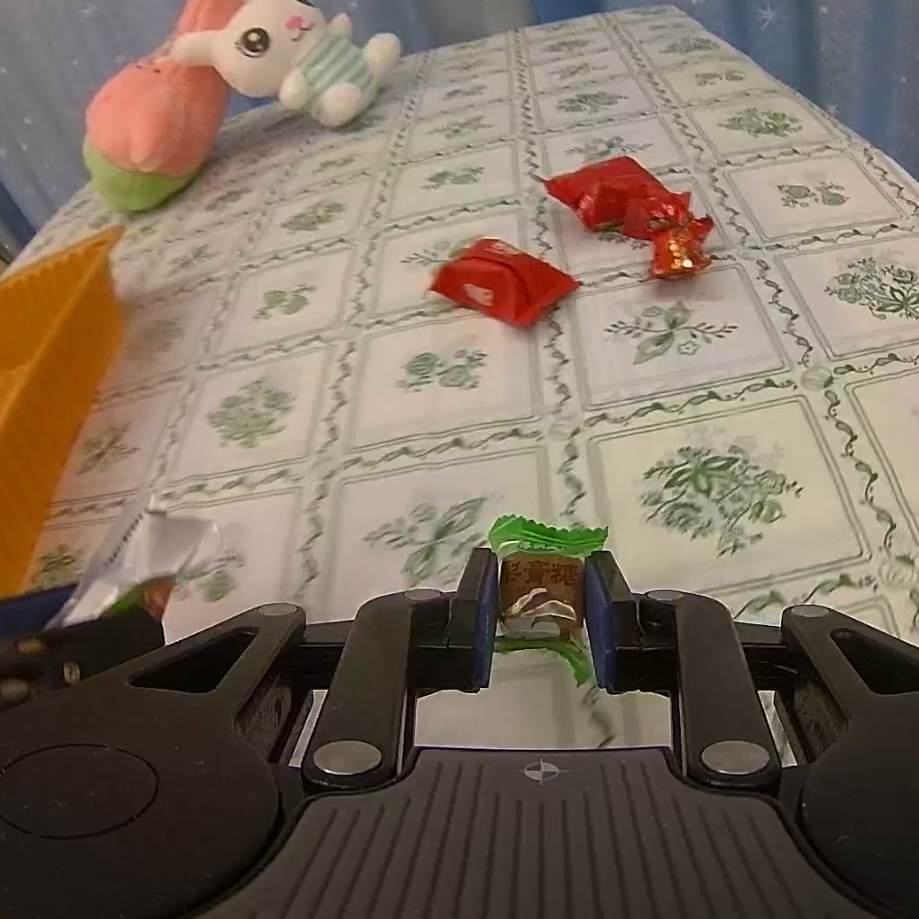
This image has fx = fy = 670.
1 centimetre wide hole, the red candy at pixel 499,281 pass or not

No

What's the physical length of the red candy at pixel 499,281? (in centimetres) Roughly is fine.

5 centimetres

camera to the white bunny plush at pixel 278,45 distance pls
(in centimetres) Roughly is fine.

48 centimetres

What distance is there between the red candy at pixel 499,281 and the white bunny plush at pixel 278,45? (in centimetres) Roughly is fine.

37 centimetres

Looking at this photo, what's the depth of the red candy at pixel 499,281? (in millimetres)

296 millimetres

